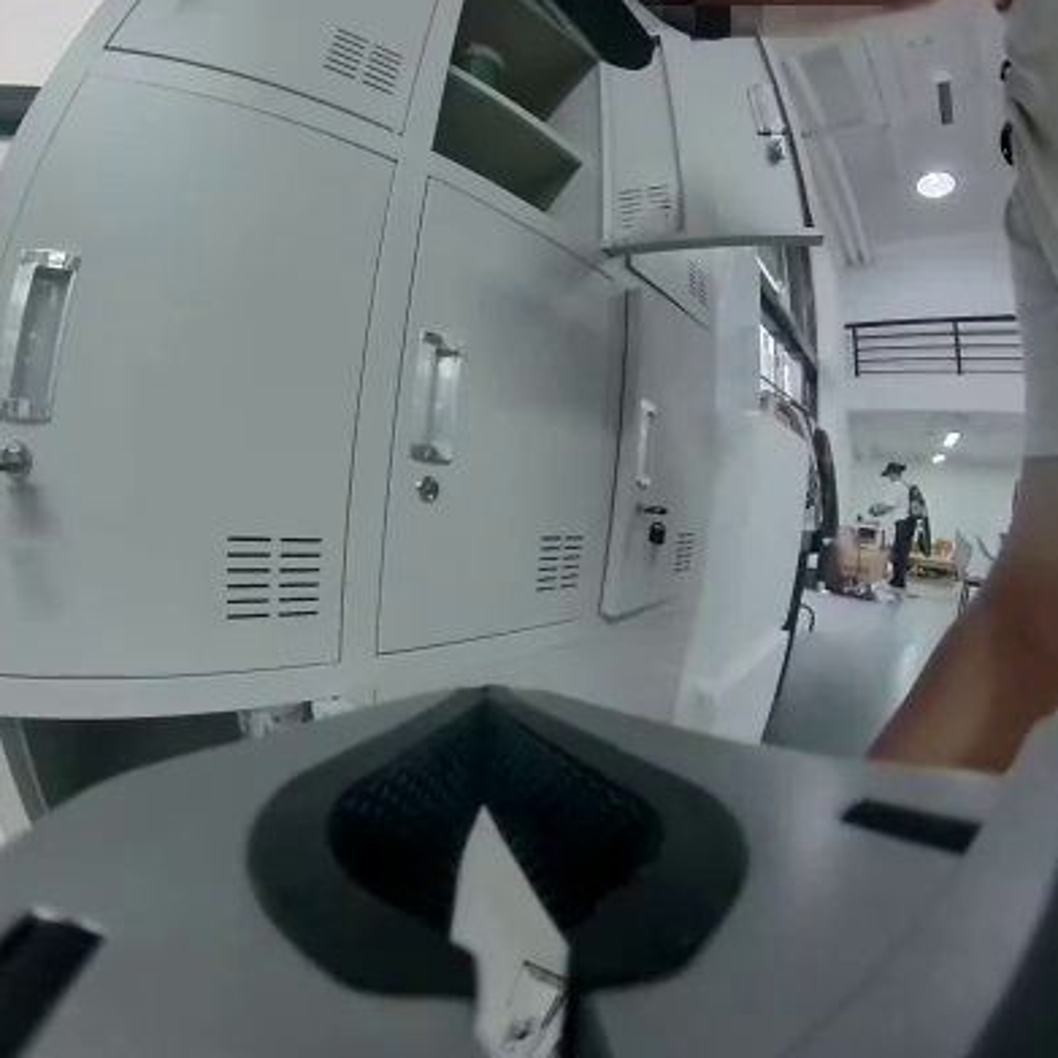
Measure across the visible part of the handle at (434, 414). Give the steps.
Physical size ≈ 10.9 cm
Edge pixels: (431, 464), (441, 334)
Size in pixels = √((441 - 431)² + (464 - 334)²) = 130 px
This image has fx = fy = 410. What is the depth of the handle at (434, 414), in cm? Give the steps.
Distance = focal length · physical size / size in pixels = 410 · 10.9 / 130 = 34.4 cm
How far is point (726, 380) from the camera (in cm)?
71.3
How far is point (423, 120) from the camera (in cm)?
29.7
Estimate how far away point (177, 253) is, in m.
0.21
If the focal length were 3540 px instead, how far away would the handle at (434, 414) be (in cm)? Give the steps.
Distance = focal length · physical size / size in pixels = 3540 · 10.9 / 130 = 296.8 cm
